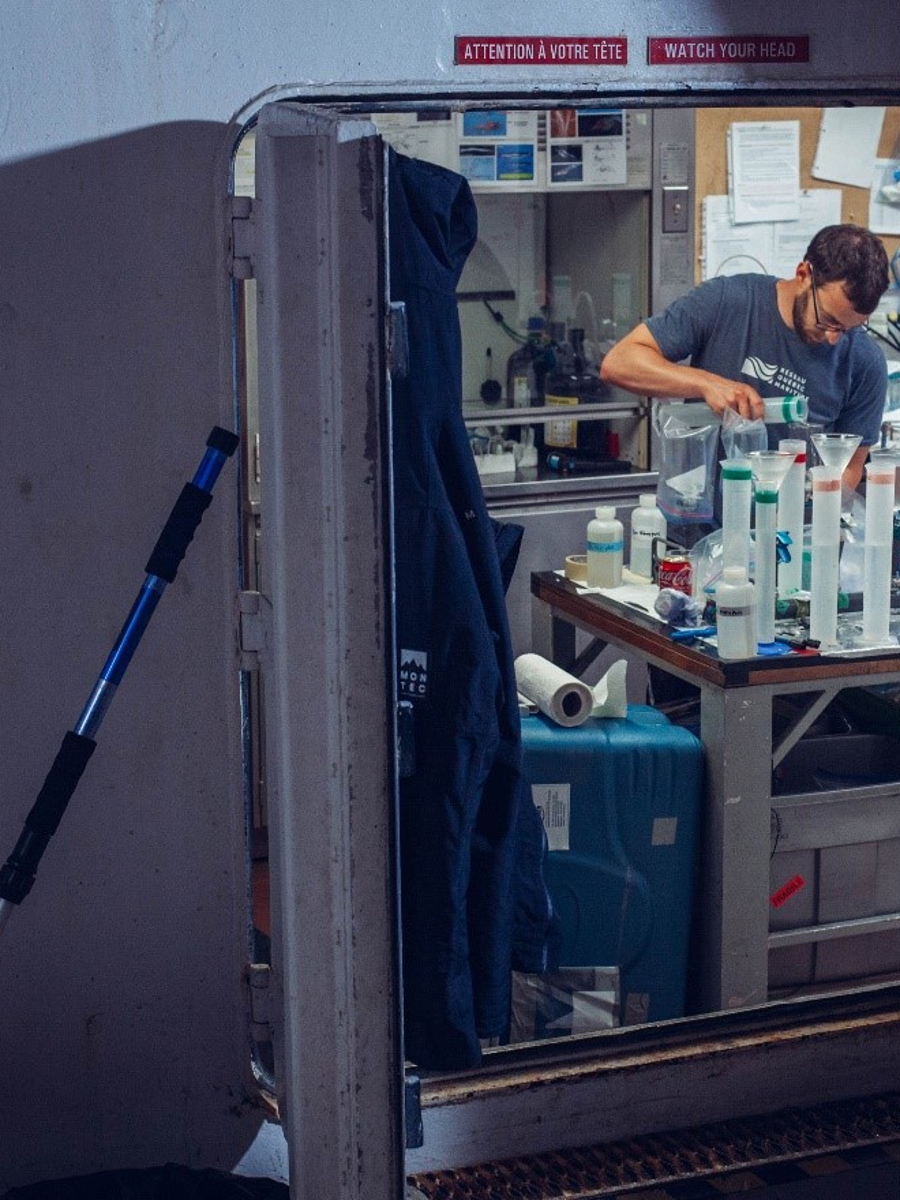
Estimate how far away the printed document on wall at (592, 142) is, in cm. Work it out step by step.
Opposite edges: (547, 147), (627, 147)
Real size ~ 24.8 cm
Apparent size = 627 - 547 = 80 px
Focal length ~ 2000 px
Depth = focal length * real size / apparent size = 2000 * 24.8 / 80 = 620.0 cm
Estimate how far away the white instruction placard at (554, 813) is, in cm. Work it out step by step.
Opposite edges: (552, 783), (553, 851)
Real size ~ 14.2 cm
Apparent size = sqrt((553 - 552)**2 + (851 - 783)**2) = 68 px
Depth = focal length * real size / apparent size = 2000 * 14.2 / 68 = 417.6 cm
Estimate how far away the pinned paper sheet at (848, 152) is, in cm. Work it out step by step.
Opposite edges: (854, 106), (840, 184)
Real size ~ 27.9 cm
Apparent size = sqrt((854 - 840)**2 + (184 - 106)**2) = 79 px
Depth = focal length * real size / apparent size = 2000 * 27.9 / 79 = 706.3 cm
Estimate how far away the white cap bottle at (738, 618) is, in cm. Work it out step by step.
Opposite edges: (734, 565), (735, 659)
Real size ~ 19.2 cm
Apparent size = sqrt((735 - 734)**2 + (659 - 565)**2) = 94 px
Depth = focal length * real size / apparent size = 2000 * 19.2 / 94 = 408.5 cm
